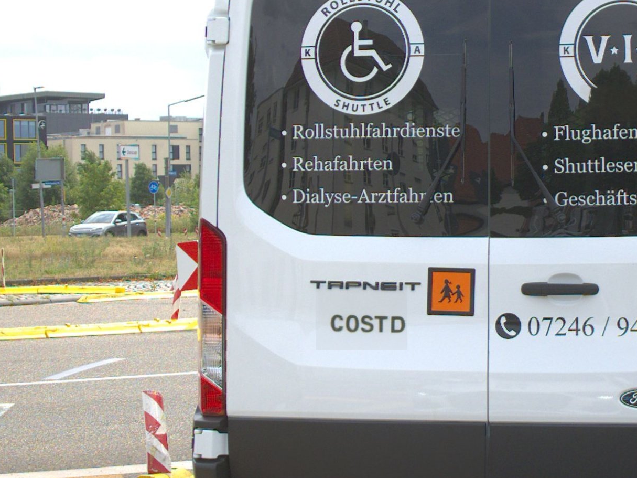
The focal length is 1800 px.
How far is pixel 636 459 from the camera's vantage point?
527 cm

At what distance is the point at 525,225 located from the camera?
17.8ft

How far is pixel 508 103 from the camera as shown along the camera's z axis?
17.7 feet

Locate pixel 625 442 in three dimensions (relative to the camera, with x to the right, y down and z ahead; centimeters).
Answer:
(91, 60, 530)

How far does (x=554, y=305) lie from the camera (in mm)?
5313

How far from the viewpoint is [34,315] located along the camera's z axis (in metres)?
21.1

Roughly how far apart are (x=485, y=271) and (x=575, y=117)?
1.80ft

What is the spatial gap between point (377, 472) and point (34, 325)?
14666mm

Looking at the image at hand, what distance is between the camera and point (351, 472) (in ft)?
17.9

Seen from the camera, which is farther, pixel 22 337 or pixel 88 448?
pixel 22 337

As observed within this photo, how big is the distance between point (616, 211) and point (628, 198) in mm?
54

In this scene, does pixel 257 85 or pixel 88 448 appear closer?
pixel 257 85

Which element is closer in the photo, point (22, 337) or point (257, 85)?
point (257, 85)

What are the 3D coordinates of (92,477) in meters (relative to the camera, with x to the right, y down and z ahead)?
(-1.23, 1.28, 9.80)

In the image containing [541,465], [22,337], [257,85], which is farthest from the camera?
[22,337]

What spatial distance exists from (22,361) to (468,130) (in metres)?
10.9

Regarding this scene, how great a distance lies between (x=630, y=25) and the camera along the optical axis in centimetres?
549

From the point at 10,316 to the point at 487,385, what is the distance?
53.4 feet

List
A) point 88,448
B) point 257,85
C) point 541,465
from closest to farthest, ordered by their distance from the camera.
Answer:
1. point 541,465
2. point 257,85
3. point 88,448

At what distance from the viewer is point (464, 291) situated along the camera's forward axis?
5385mm

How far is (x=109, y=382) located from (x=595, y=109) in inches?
366

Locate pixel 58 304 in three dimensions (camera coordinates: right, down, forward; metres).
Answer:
(-3.28, 0.82, 22.83)

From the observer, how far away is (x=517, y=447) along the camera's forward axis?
536 cm
